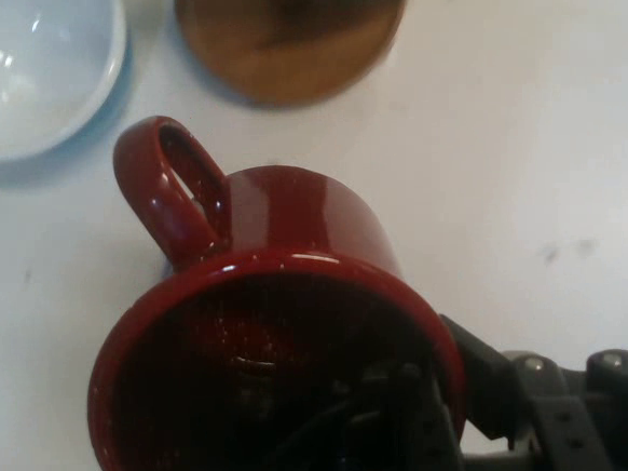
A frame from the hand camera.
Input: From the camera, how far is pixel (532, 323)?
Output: approximately 392 mm
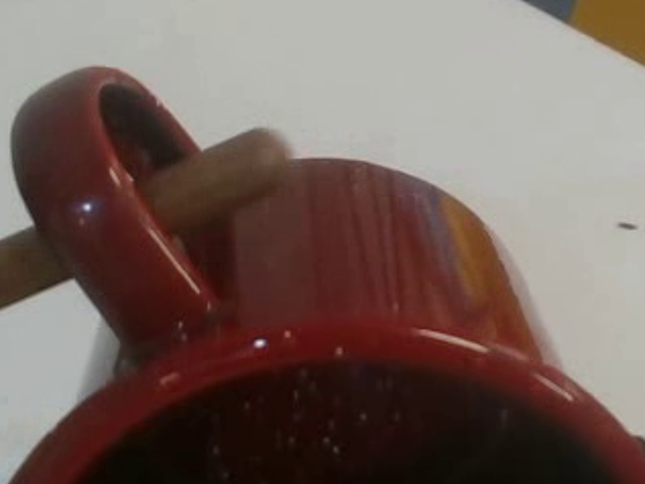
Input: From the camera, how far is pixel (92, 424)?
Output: approximately 137 mm
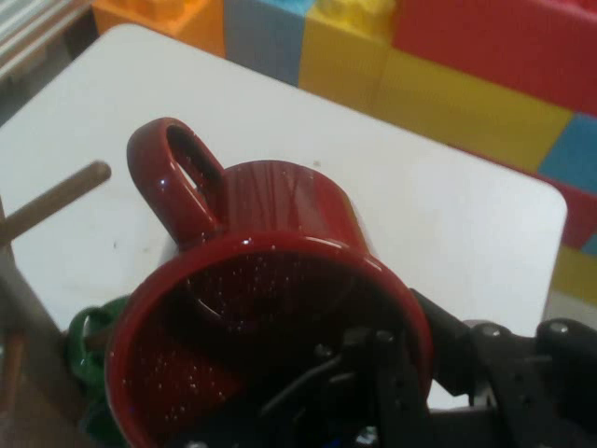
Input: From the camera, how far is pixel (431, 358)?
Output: approximately 153 mm
